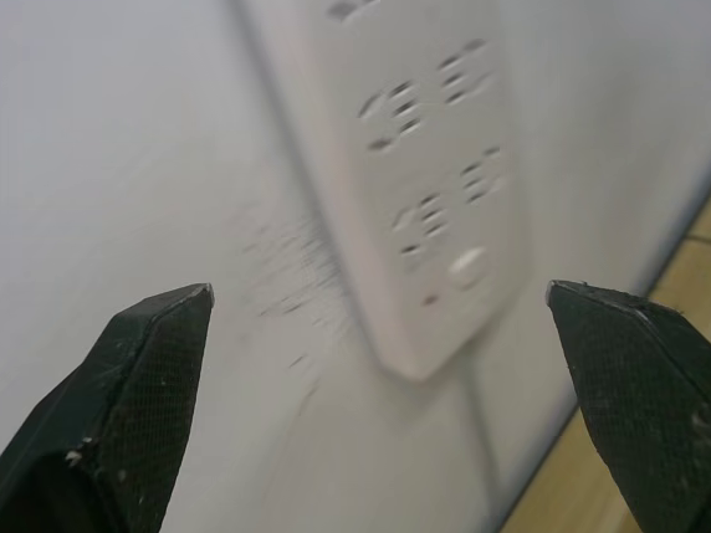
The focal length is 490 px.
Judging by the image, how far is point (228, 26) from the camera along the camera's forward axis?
12.9 cm

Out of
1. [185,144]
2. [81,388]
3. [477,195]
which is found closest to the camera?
[81,388]

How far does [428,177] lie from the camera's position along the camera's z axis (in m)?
0.170

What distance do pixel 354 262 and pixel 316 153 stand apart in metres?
0.040

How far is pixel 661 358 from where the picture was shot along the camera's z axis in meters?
0.070

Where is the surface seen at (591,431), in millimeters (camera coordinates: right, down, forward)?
(42, 30, 89)

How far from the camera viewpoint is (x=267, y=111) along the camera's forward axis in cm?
14.1

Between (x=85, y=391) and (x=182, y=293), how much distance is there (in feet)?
0.103

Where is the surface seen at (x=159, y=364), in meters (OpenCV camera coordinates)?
(-0.030, 0.015, 0.073)

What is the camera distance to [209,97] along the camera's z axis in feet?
0.428

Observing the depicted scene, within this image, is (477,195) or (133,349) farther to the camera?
(477,195)

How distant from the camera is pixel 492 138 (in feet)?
0.604

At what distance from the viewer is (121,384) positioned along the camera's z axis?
0.063 m

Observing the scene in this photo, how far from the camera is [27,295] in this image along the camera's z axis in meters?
0.117

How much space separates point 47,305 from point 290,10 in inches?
3.92

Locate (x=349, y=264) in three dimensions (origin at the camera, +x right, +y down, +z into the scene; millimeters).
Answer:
(-2, -1, 170)

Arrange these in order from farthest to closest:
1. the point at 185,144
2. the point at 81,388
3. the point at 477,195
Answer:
the point at 477,195 > the point at 185,144 > the point at 81,388

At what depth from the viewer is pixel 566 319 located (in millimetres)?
97

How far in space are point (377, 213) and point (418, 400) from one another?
98 mm

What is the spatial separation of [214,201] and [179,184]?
0.011 m

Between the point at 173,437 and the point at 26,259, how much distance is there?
7.0cm

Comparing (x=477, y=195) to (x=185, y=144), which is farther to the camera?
(x=477, y=195)

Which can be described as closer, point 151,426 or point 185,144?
point 151,426
